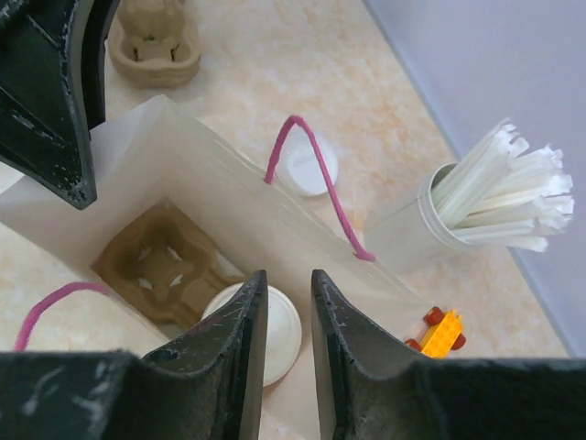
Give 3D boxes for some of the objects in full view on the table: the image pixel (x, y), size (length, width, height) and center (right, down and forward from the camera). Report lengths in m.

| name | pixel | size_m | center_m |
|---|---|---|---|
| white cup | [406, 233] | [0.098, 0.048, 0.140] | [0.146, 0.017, 0.514] |

